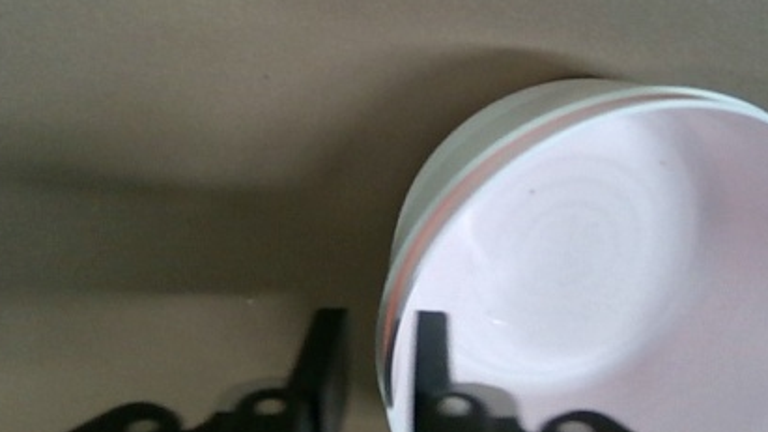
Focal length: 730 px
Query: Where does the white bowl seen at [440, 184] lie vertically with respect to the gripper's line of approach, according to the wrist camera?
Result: Up: 4.5 centimetres.
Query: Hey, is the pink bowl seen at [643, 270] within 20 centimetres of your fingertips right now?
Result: Yep.
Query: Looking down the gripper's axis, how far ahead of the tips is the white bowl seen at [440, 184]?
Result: 0.7 centimetres.
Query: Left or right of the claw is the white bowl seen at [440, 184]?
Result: Right.
